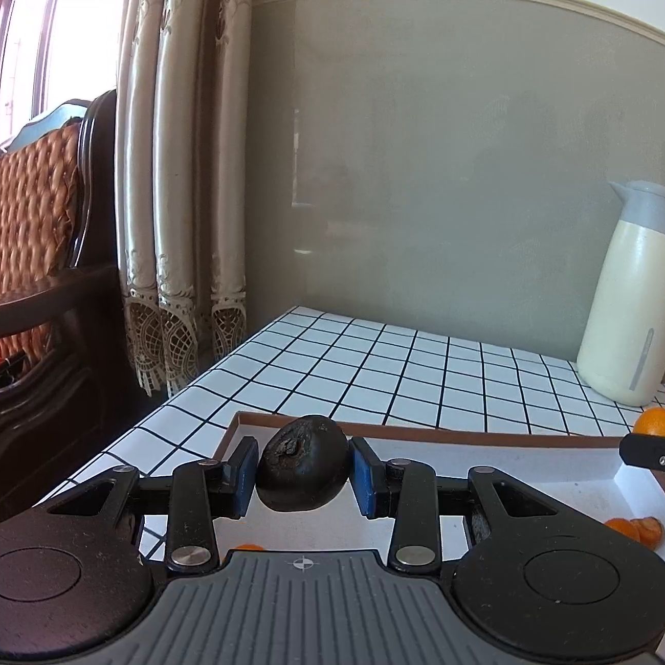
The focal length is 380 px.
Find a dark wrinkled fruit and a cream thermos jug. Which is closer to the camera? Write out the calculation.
Dark wrinkled fruit: at (305, 463), depth ≈ 12.8 cm
Cream thermos jug: at (632, 329), depth ≈ 32.3 cm
Comparison: 12.8 < 32.3
Closer: dark wrinkled fruit
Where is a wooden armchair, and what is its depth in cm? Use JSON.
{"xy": [18, 243], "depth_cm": 60.5}
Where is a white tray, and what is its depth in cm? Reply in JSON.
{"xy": [583, 472], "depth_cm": 24.0}
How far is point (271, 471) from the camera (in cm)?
13.0
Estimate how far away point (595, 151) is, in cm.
36.1
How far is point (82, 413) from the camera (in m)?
0.598
